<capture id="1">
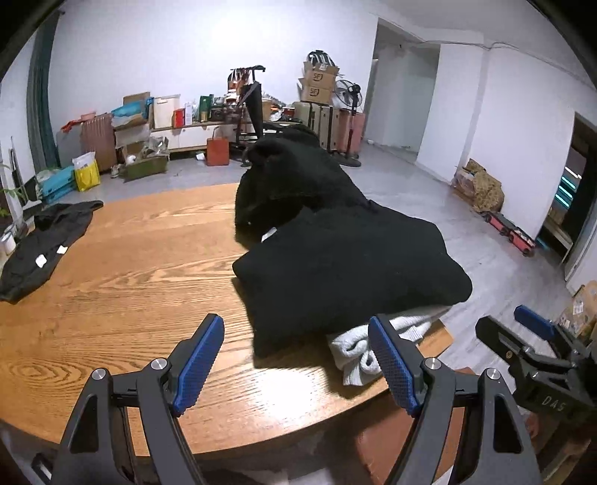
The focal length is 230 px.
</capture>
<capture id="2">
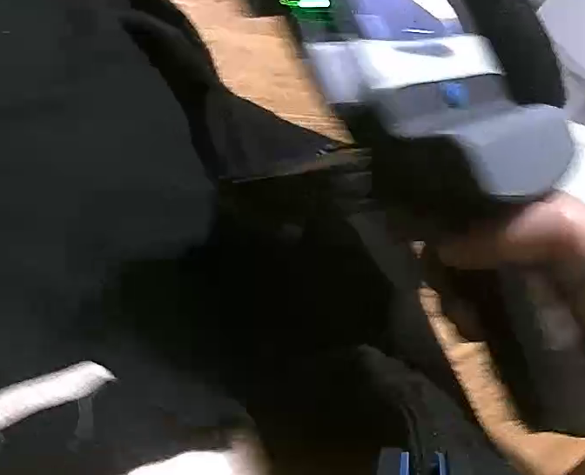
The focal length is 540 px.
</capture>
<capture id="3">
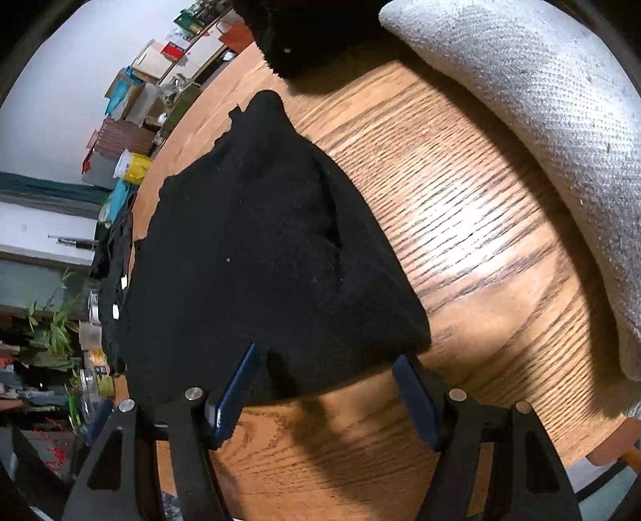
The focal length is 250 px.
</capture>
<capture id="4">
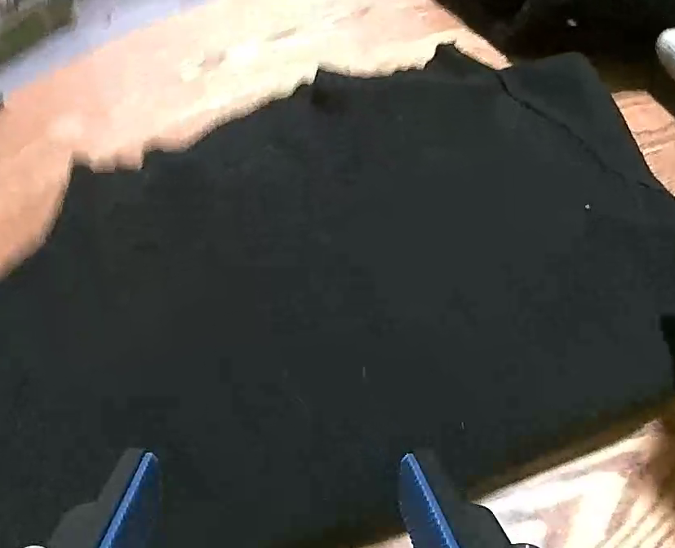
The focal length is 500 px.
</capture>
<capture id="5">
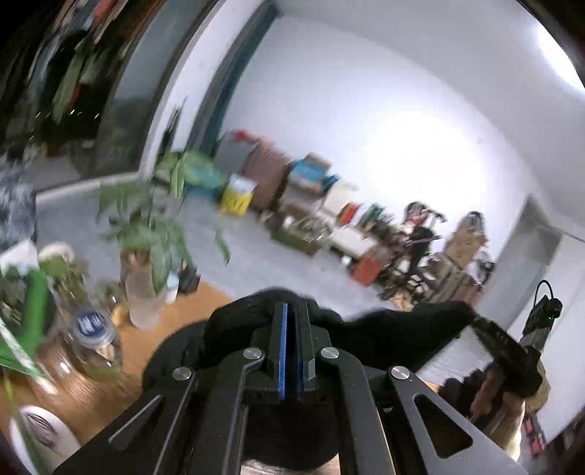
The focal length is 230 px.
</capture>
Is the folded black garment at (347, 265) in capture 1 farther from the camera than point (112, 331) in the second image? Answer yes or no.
Yes
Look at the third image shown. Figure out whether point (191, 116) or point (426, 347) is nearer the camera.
Point (426, 347)
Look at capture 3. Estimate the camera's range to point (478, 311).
Approximately 11.3 cm
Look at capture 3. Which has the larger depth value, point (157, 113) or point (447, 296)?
Point (157, 113)
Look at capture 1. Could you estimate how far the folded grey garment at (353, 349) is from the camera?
Approximately 24.0 cm
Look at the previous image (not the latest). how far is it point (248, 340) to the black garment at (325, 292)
Approximately 4.0 cm
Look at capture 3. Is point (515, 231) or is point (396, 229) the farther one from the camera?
Point (396, 229)
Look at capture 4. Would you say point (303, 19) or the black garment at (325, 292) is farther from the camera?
Point (303, 19)
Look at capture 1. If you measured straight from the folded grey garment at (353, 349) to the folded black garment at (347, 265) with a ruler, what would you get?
Approximately 11.9 cm
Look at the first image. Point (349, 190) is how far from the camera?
Approximately 45.6 cm
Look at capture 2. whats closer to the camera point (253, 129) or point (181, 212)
Point (181, 212)
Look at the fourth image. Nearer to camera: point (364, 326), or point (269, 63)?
Point (364, 326)
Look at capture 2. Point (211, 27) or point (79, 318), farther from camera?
Point (211, 27)
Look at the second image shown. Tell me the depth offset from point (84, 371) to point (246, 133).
Approximately 13.8 cm
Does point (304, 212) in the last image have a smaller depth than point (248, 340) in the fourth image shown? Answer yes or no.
No
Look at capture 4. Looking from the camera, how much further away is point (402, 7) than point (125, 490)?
Approximately 35.1 cm
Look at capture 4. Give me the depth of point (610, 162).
Approximately 23.9 cm
